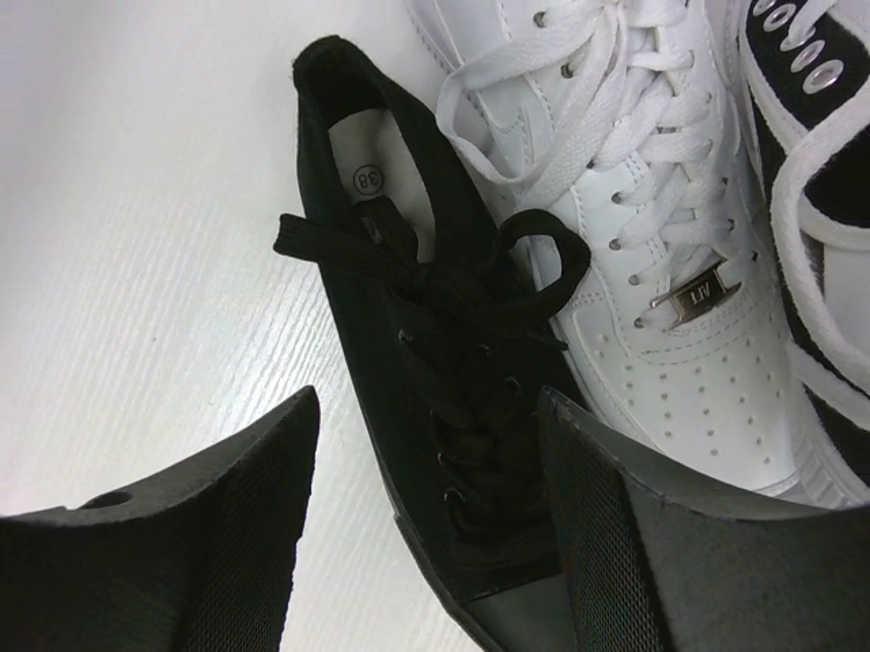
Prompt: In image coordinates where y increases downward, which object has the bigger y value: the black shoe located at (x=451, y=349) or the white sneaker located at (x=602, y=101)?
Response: the black shoe

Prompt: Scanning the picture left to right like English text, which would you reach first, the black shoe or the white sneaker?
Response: the black shoe

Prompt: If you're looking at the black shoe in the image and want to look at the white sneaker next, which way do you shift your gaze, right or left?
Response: right

